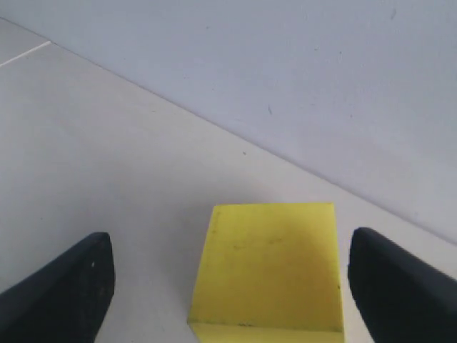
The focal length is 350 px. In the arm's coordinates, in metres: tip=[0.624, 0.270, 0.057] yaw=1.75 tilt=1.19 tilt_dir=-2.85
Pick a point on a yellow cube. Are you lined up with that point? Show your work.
Yellow cube: at (267, 268)
Spot straight below the gripper: (245, 287)
Gap right in the picture ≈ 0.009 m
Gap up in the picture ≈ 0.006 m
Picture right, in the arm's axes = (cos(yaw), sin(yaw)) = (cos(1.75), sin(1.75)) = (-0.178, 0.984)
Picture up, in the arm's axes = (-sin(yaw), cos(yaw)) = (-0.984, -0.178)
Move = gap right · picture right + gap up · picture up = 0.009 · (-0.178, 0.984) + 0.006 · (-0.984, -0.178) = (-0.008, 0.008) m
New position = tip + move = (0.624, 0.270) + (-0.008, 0.008) = (0.616, 0.278) m
Distance to move = √((-0.008)² + 0.008²) = 0.011 m
Lined up (within 0.02 m)? 0.011 < 0.02, so yes
